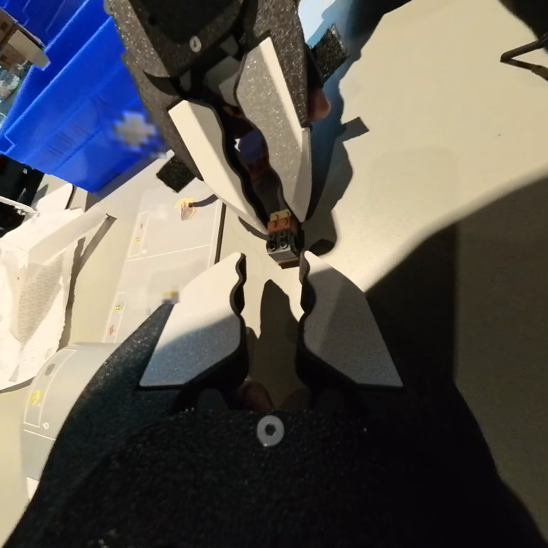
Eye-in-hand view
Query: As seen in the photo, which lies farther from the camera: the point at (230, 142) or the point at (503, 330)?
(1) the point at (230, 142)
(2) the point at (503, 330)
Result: (1)
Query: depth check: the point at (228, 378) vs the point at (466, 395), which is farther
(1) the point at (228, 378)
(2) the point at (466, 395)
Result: (2)
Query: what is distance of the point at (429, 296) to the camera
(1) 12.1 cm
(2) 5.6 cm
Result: (1)
